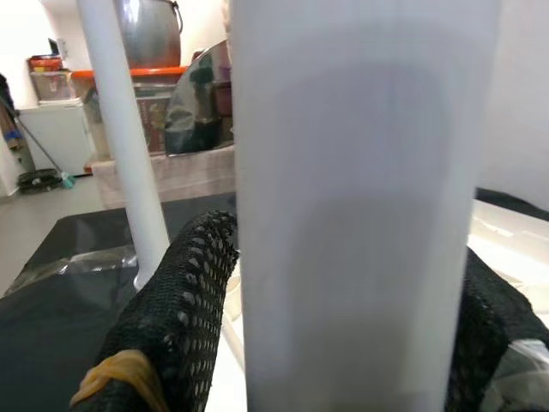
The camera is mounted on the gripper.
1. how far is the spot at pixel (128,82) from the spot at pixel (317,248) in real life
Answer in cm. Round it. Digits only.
27
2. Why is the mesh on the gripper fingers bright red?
The mesh on the gripper fingers is actually black, not red.
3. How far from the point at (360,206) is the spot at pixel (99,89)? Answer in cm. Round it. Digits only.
28
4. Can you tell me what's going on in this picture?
A smooth white object fills the middle of a close-up view between two black mesh-covered gripper fingers, with a dark surface, a white pole and stored containers in the room behind.
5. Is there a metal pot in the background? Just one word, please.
Yes
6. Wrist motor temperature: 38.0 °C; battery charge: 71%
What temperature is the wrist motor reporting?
The wrist motor is reporting 38.0 °C.
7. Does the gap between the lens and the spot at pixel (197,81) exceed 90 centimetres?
yes
